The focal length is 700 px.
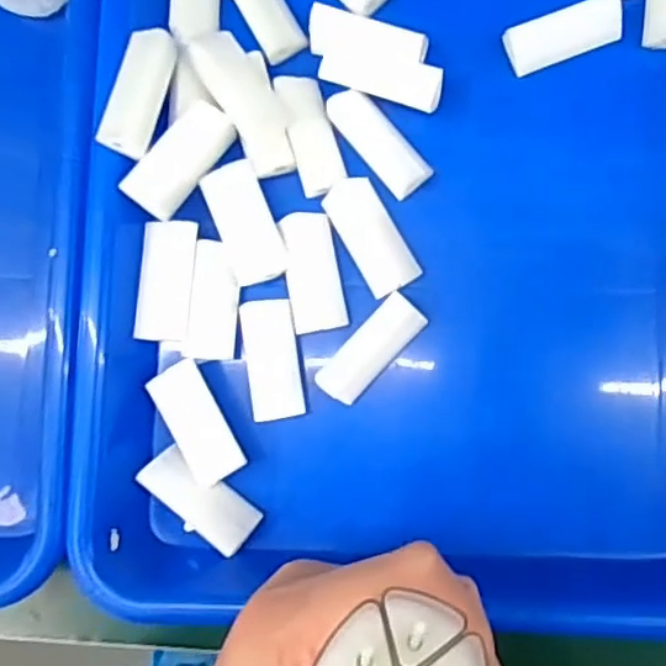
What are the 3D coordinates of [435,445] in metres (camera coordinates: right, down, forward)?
(0.042, 0.045, 0.281)

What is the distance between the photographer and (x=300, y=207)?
27.9 centimetres

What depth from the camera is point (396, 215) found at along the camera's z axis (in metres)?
0.277

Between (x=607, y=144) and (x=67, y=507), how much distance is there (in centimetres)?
24.5

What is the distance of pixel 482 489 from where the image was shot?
0.913 ft

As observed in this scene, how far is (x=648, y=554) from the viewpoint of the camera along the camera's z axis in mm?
260

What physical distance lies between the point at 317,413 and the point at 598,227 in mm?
134

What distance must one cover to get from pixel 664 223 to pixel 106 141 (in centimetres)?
21.2

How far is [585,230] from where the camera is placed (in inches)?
10.60

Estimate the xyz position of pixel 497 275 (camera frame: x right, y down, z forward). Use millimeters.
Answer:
(67, -23, 276)

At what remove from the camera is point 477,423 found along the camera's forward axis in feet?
0.917

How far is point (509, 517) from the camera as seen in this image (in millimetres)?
276

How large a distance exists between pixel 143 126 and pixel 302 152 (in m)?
0.058

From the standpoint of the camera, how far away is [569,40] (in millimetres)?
261

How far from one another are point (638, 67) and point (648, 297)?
0.308 feet

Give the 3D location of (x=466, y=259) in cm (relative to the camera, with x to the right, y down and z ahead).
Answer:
(5.4, -2.9, 27.6)

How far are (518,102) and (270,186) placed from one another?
10.5cm

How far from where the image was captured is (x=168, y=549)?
0.292 metres
